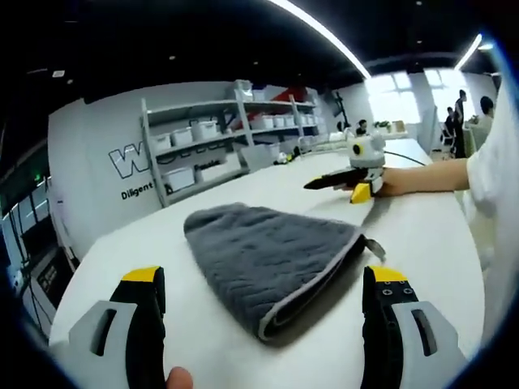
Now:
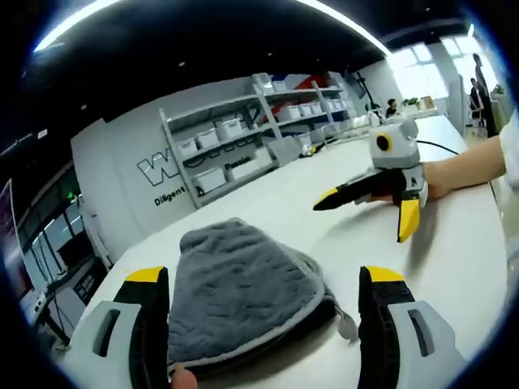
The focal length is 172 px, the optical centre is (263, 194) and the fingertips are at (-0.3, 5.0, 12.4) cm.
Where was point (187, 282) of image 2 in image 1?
[208, 254]
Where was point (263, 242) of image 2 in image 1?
[284, 215]
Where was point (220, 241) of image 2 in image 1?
[238, 217]
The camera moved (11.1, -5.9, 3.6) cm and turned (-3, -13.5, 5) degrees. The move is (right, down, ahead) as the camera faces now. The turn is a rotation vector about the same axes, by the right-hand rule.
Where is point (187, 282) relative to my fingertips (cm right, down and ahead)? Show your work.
Same point in image 1: (208, 254)
Lens distortion: too large to triangulate
Depth ≈ 22.1 cm
Right of the camera ≈ -11.6 cm
Down from the camera ≈ 13.5 cm
From the fingertips = (right, down, depth) - fingertips = (-11.6, 13.5, 22.1) - (-0.3, 5.0, 12.4) = (-11.3, 8.5, 9.7) cm
Between the fingers? no
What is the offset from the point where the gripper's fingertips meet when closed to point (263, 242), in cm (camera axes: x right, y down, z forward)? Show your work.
Same point in image 1: (284, 215)
Lens distortion: small
With the camera's turn undone = (284, 215) rotated by (3, 13.5, -5) degrees = (328, 203)
Disparity in x = 328 - 263 = 65 px
Pixels from centre = 328 - 263 = 65 px
Depth = (focal length × move right - pixels from centre × move ahead) / disparity = (172 × 11.1 - 65 × 3.6) / 65 = (1909.2 - 234) / 65 = 1675.2 / 65 = 25.8 cm
Right of the camera ≈ 0.1 cm
Down from the camera ≈ 7.4 cm
From the fingertips = (right, down, depth) - fingertips = (0.1, 7.4, 25.8) - (-0.3, 5.0, 12.4) = (0.4, 2.4, 13.4) cm
Between the fingers? no
